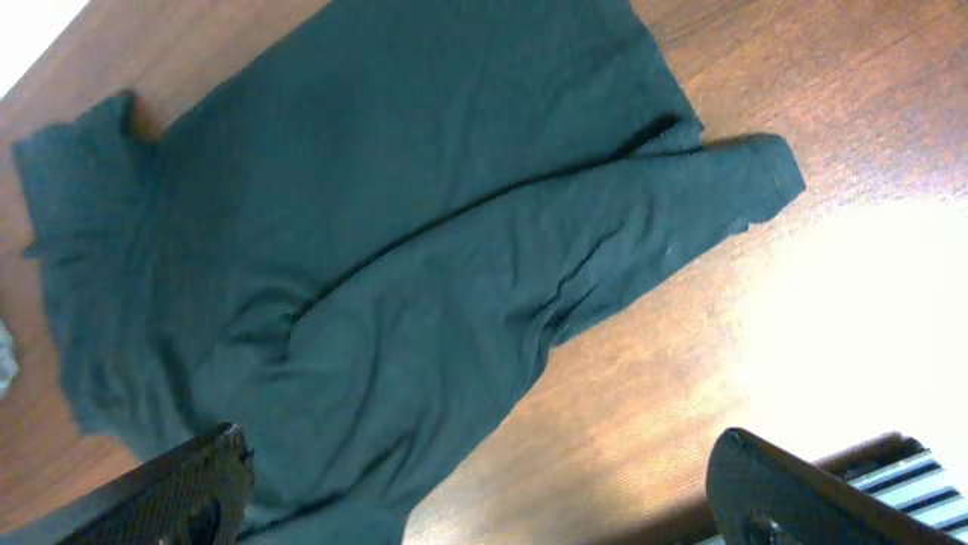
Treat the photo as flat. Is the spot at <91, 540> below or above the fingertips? below
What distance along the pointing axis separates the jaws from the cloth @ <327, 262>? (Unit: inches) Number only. 13.9
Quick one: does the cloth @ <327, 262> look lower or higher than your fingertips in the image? higher
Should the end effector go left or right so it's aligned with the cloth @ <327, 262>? left
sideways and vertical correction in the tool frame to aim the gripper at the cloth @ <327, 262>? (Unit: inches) 5.8 left / 4.5 down
